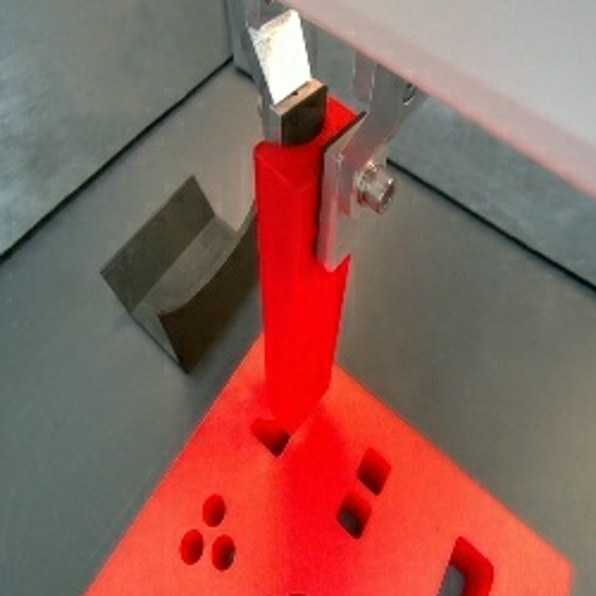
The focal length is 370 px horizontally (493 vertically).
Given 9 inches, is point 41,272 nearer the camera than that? No
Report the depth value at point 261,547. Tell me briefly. 8.9 inches from the camera.
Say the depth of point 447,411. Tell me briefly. 12.3 inches from the camera.
